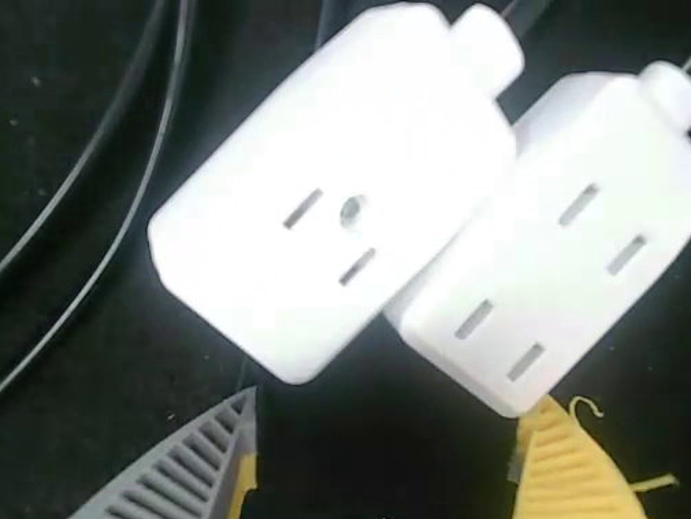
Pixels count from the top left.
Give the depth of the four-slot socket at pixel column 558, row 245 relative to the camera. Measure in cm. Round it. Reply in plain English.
The camera sees the four-slot socket at pixel column 558, row 245 at a depth of 9 centimeters.
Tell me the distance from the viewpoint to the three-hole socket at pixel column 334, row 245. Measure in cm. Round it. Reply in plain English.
The distance between the lens and the three-hole socket at pixel column 334, row 245 is 9 centimeters.
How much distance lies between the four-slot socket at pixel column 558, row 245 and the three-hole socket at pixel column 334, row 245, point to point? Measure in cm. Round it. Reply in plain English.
The segment joining the four-slot socket at pixel column 558, row 245 and the three-hole socket at pixel column 334, row 245 has a length of 3 centimeters.
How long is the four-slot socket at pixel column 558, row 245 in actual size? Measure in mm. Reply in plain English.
The longest measurement of the four-slot socket at pixel column 558, row 245 is around 57 millimeters.
